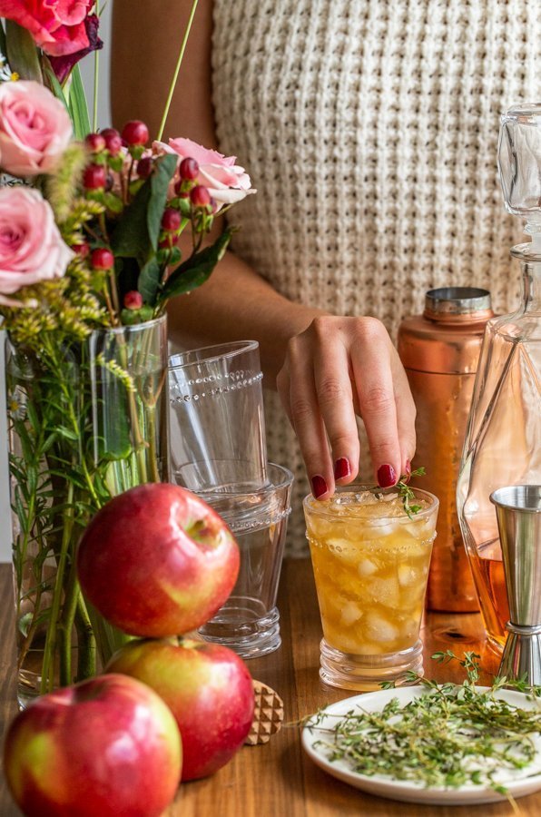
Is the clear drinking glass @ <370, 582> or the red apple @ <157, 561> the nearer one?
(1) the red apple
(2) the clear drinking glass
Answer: 1
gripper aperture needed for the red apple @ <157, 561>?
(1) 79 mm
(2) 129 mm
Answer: 1
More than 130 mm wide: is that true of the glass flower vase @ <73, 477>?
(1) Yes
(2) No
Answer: 2
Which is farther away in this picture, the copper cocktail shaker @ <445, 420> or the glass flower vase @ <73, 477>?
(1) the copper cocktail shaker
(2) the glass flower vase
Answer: 1
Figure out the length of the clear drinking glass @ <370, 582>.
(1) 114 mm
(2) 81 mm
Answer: 1
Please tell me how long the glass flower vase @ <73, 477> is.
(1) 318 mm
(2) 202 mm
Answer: 2
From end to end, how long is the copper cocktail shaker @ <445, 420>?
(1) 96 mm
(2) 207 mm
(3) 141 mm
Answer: 2
